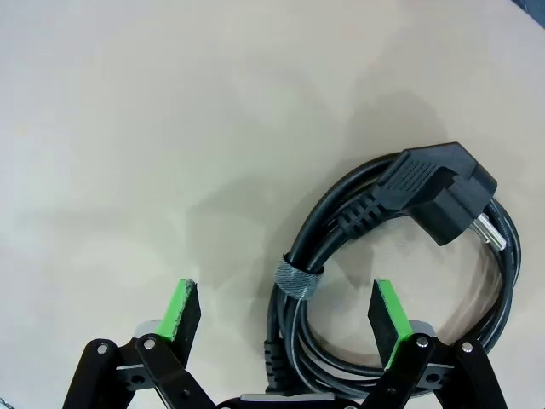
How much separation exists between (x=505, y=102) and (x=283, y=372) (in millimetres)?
184

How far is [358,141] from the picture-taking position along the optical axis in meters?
0.129

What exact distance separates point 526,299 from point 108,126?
0.277 metres

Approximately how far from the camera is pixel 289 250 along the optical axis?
0.149 m

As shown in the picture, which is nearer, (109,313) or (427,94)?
(427,94)

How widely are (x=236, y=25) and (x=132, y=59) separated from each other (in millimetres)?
51

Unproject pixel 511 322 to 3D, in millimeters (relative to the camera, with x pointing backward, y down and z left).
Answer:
(-162, 78, -169)

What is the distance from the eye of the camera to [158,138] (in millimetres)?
134

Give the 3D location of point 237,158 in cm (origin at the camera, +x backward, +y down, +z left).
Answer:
(-13.5, -2.4, 1.6)

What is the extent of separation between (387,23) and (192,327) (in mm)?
155

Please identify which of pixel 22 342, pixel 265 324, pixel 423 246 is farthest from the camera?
pixel 22 342

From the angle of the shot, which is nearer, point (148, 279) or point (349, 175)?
point (349, 175)

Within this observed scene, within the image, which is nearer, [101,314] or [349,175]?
[349,175]

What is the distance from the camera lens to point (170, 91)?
0.414 ft

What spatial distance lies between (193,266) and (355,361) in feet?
0.379

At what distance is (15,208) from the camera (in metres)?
0.152

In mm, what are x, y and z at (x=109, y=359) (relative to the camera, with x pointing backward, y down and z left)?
(-81, 47, 53)

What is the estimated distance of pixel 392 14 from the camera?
109 mm

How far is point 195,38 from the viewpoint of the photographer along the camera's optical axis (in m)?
0.118

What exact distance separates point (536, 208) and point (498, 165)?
0.045 m

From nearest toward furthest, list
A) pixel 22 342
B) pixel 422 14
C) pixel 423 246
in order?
pixel 422 14
pixel 423 246
pixel 22 342

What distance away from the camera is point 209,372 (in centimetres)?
18.4

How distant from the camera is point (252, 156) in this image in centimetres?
13.4
